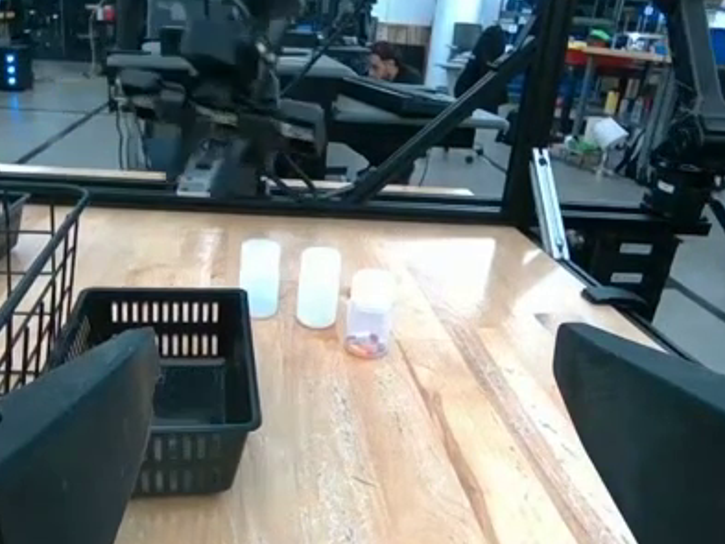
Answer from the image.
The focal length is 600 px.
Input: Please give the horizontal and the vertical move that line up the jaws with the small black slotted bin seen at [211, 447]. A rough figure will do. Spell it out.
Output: left: six centimetres, down: fourteen centimetres
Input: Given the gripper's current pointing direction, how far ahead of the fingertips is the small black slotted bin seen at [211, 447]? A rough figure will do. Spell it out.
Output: fourteen centimetres
